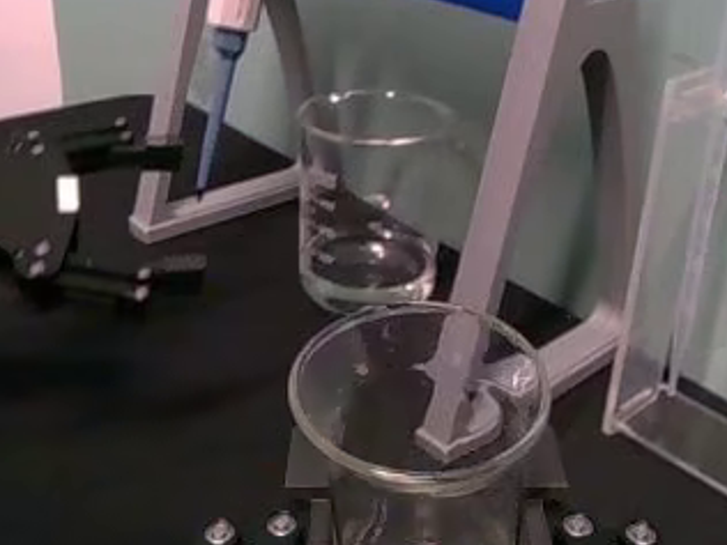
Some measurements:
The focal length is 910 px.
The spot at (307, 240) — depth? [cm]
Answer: 54.9 centimeters.
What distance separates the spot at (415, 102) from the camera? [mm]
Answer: 561 millimeters.
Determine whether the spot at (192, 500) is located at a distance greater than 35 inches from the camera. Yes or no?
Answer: No.
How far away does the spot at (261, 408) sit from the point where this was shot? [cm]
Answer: 47.4 centimeters.
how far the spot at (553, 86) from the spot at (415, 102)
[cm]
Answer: 18.5 centimeters.
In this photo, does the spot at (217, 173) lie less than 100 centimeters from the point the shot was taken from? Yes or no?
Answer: Yes.
